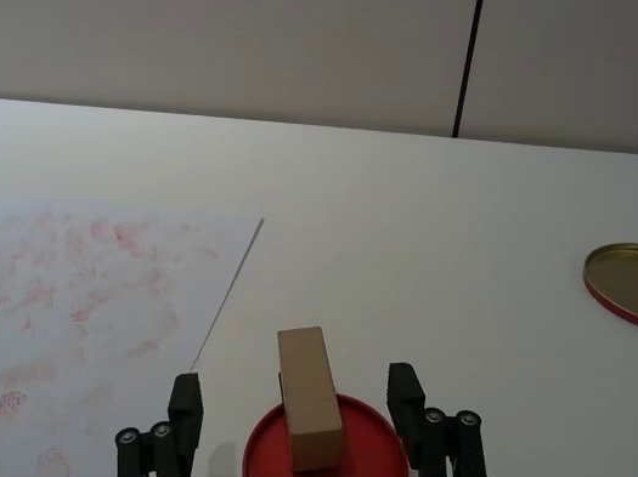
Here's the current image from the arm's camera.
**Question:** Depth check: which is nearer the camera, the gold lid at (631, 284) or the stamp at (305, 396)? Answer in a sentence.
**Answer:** Between the gold lid at (631, 284) and the stamp at (305, 396), the one closer to the camera is the stamp.

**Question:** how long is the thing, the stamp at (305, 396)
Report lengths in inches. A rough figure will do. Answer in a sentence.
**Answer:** The estimate for the length of the stamp at (305, 396) is 2 inches.

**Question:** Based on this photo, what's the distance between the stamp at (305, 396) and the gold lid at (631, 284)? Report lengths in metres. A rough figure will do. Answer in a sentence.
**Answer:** The real-world distance between the stamp at (305, 396) and the gold lid at (631, 284) is approximately 0.21 metres.

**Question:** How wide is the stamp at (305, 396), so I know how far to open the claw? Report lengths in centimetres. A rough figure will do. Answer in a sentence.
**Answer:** A gripper closing on the stamp at (305, 396) needs an opening of about 2 centimetres.

